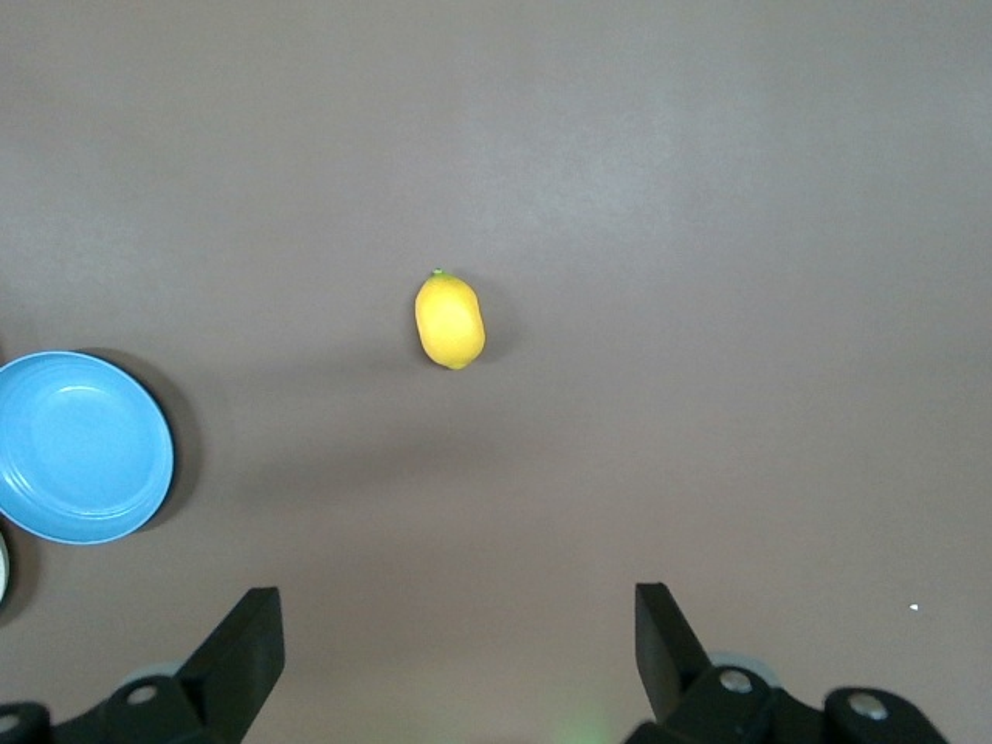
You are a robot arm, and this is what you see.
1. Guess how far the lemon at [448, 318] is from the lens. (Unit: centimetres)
53.4
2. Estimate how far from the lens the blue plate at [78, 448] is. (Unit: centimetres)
59.9
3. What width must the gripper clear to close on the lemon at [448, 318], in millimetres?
61
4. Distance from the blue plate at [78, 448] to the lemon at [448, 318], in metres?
0.405
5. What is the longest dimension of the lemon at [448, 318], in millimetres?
95
